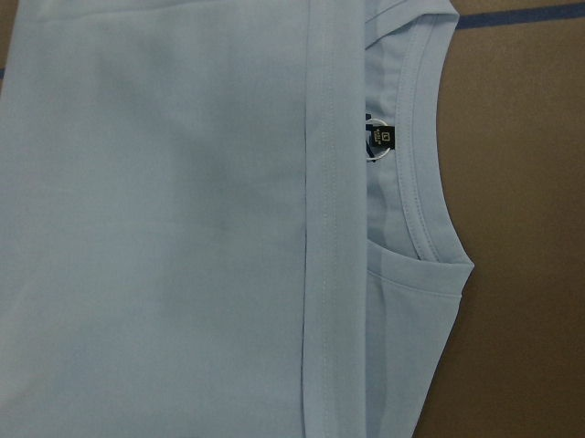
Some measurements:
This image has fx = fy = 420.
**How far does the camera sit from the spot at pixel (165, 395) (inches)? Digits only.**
10

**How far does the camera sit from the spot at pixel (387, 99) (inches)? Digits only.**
11

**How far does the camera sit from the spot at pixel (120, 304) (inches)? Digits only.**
11

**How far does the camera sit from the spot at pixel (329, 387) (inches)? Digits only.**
10

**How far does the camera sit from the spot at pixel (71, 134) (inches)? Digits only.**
13

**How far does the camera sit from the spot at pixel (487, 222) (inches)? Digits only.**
10

